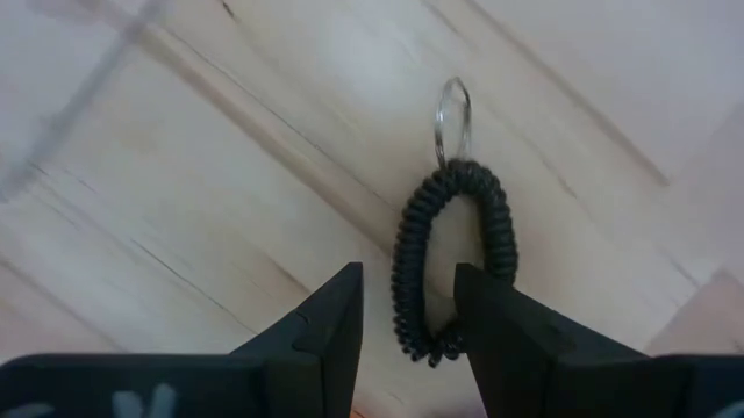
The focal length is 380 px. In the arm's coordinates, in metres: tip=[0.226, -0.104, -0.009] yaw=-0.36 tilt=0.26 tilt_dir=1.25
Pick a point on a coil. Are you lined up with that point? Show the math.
Coil: at (407, 273)
Spot straight below the gripper: (410, 276)
Gap right in the image ≈ -0.001 m
Gap up in the image ≈ 0.001 m
Image right, in the arm's axes = (cos(yaw), sin(yaw)) = (cos(-0.36), sin(-0.36)) = (0.936, -0.352)
Image up, in the arm's axes = (-sin(yaw), cos(yaw)) = (0.352, 0.936)
Move = gap right · image right + gap up · image up = -0.001 · (0.936, -0.352) + 0.001 · (0.352, 0.936) = (-0.001, 0.001) m
Target = tip + move = (0.226, -0.104) + (-0.001, 0.001) = (0.225, -0.103) m
Distance to move = √((-0.001)² + 0.001²) = 0.001 m
Lined up (within 0.02 m)? 0.001 < 0.02, so yes
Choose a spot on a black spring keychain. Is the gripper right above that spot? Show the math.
Black spring keychain: at (456, 258)
Spot straight below the gripper: (410, 276)
Gap right in the image ≈ 0.013 m
Gap up in the image ≈ 0.005 m
Image right, in the arm's axes = (cos(yaw), sin(yaw)) = (cos(-0.36), sin(-0.36)) = (0.936, -0.352)
Image up, in the arm's axes = (-sin(yaw), cos(yaw)) = (0.352, 0.936)
Move = gap right · image right + gap up · image up = 0.013 · (0.936, -0.352) + 0.005 · (0.352, 0.936) = (0.014, 0.000) m
Target = tip + move = (0.226, -0.104) + (0.014, 0.000) = (0.240, -0.104) m
Distance to move = √(0.014² + 0.000²) = 0.014 m
Lined up (within 0.02 m)? 0.014 < 0.02, so yes
